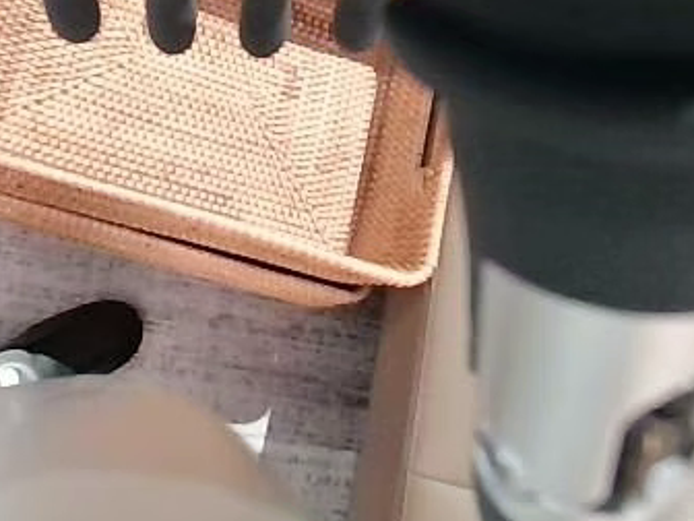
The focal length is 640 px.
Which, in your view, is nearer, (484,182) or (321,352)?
(484,182)

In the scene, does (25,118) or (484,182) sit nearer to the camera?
(484,182)

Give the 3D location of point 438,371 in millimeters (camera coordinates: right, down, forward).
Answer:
(62, 76, 464)

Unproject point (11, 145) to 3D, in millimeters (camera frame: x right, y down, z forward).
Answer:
(-273, -94, 490)

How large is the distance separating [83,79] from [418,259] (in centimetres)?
31.8

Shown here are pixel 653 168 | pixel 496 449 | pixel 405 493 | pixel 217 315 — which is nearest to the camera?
pixel 653 168

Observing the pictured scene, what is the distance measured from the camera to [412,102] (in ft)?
1.889

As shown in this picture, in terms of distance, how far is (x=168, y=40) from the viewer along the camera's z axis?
0.187 metres

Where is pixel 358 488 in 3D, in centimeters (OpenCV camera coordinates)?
(0.7, 17.0, 49.5)

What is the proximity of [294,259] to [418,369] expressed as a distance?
117 millimetres

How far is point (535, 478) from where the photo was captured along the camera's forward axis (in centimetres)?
8.1

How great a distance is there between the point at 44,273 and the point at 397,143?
355 mm

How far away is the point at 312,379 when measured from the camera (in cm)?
65.9

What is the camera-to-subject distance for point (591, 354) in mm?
69

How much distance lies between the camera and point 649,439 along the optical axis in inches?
2.95

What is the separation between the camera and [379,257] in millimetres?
537

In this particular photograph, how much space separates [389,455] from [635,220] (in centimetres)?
42.7

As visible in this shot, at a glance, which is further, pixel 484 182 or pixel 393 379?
pixel 393 379

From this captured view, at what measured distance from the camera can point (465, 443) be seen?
1.482 ft

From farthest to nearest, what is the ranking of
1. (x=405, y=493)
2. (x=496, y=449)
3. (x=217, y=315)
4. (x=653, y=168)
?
(x=217, y=315)
(x=405, y=493)
(x=496, y=449)
(x=653, y=168)

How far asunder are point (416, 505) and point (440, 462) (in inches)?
1.27

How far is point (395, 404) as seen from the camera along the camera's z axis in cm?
48.1
